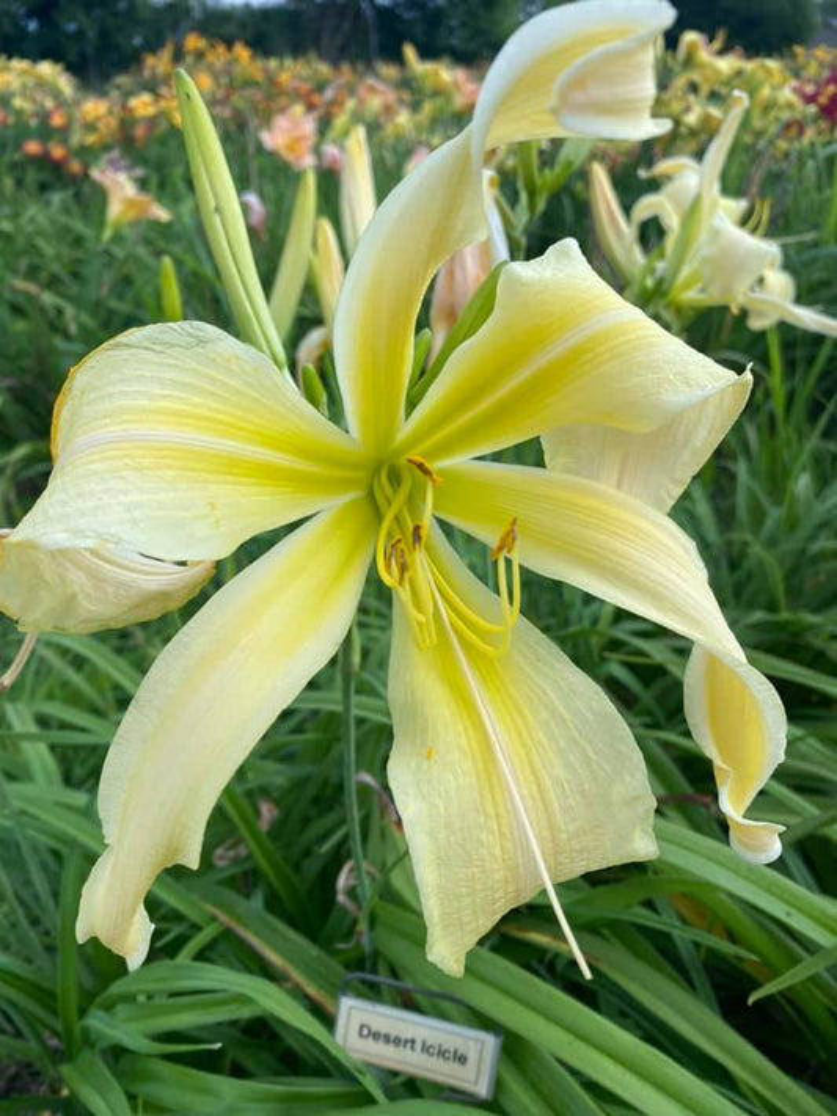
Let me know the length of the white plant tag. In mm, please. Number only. 72
